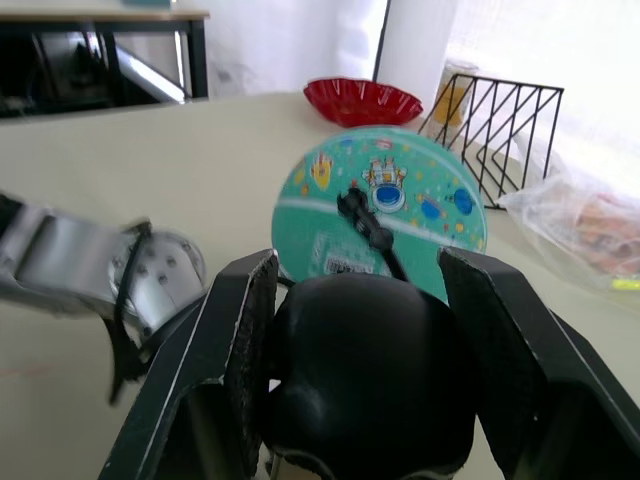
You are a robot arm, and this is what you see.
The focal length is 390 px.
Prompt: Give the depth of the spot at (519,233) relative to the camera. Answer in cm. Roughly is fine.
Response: about 50 centimetres

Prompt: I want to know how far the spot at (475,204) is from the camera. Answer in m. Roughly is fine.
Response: about 0.27 metres

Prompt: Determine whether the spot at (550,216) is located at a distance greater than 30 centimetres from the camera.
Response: yes

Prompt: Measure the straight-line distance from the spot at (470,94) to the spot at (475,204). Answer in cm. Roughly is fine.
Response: about 47 centimetres

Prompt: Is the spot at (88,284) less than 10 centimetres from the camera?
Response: no

